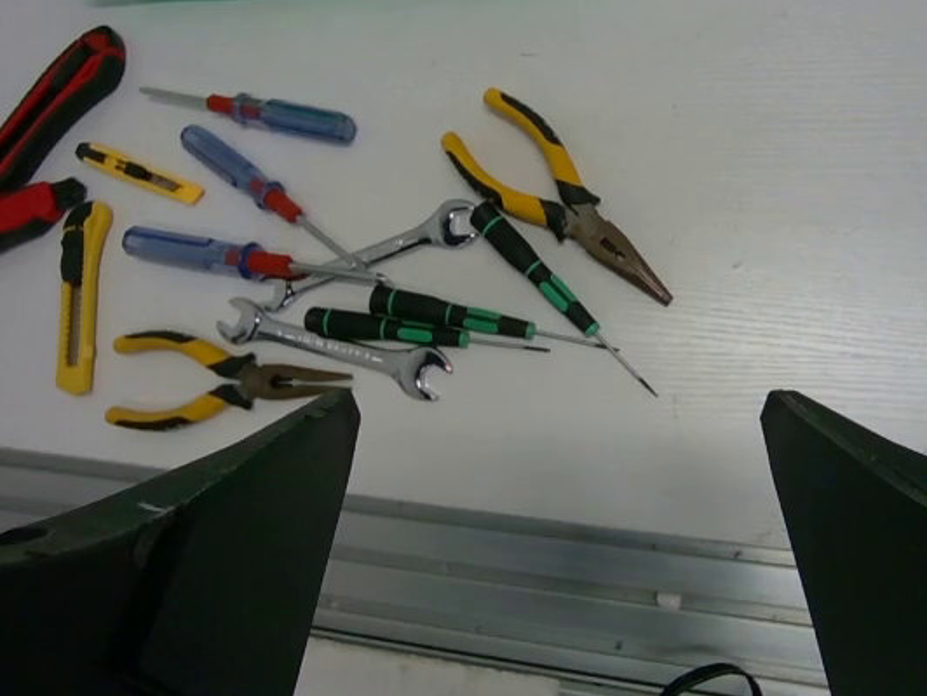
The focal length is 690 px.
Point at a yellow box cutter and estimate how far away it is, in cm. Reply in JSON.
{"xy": [87, 224], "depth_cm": 44.8}
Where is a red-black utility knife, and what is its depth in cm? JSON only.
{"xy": [87, 70], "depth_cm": 45.8}
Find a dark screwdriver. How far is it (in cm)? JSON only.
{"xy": [513, 248], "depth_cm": 38.6}
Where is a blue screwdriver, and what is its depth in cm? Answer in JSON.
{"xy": [297, 119], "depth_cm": 42.6}
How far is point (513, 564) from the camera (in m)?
0.376
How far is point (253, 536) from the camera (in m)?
0.101
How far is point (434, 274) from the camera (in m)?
0.406
